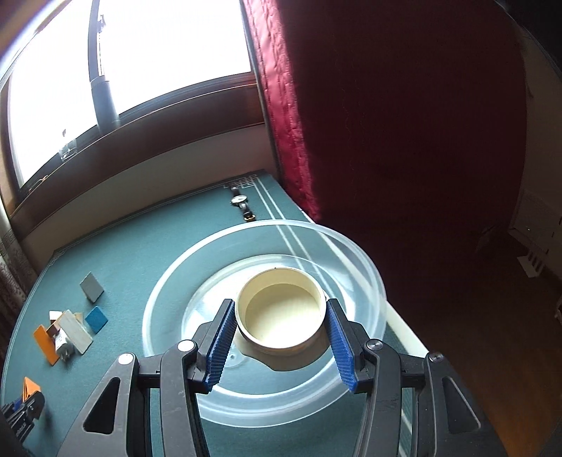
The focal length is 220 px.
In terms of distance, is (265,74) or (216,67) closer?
(265,74)

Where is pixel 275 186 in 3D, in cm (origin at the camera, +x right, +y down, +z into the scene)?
(-1.4, -12.5, 44.0)

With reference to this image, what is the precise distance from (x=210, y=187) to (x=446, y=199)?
0.590m

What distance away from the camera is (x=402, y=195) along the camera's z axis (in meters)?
0.363

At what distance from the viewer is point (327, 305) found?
111mm

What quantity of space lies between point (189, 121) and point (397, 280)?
656mm

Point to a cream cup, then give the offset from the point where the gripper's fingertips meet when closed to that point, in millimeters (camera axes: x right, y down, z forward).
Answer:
(280,313), offset (-2, 1, -10)

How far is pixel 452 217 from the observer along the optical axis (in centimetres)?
44.8

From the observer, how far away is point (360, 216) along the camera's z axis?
36.3 centimetres

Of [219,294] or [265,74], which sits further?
[265,74]

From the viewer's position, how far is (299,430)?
11.5 centimetres

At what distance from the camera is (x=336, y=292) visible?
210mm

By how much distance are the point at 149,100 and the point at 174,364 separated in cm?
71.6

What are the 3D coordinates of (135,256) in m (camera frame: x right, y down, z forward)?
(-0.262, 0.016, 0.322)

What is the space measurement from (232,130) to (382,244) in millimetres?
440

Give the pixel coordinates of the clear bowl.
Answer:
[176, 281]

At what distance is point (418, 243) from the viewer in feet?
1.481

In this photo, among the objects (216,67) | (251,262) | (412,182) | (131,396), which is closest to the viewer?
(131,396)

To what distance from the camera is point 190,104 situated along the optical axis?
0.403 metres
